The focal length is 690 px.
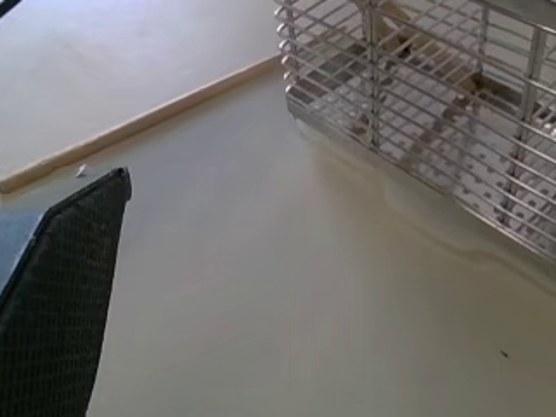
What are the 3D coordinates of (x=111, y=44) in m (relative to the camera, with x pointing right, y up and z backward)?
(-0.114, 0.113, -0.457)

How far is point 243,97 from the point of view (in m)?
0.406

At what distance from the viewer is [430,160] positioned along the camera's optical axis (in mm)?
348

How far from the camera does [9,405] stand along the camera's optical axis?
0.064m

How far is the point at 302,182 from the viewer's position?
1.164ft

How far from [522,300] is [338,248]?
0.272 feet

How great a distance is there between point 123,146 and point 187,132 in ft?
0.124

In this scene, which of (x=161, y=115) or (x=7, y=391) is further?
(x=161, y=115)

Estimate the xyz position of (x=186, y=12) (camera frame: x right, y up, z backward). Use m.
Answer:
(-0.065, 0.139, -0.472)

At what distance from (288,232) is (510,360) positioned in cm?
11.4

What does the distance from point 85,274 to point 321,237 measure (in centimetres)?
25.0

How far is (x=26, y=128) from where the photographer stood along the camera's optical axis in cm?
40.8

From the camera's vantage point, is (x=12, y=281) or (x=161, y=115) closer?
(x=12, y=281)

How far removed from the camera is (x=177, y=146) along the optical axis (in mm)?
385

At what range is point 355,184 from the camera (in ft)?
1.145

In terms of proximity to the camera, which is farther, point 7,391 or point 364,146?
point 364,146

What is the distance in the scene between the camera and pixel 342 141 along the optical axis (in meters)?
0.368

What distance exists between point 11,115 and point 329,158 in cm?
20.4

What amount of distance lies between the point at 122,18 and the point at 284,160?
19.4 centimetres

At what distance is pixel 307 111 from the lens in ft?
1.259

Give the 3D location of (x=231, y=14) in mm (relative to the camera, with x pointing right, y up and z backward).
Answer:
(-33, 135, -464)
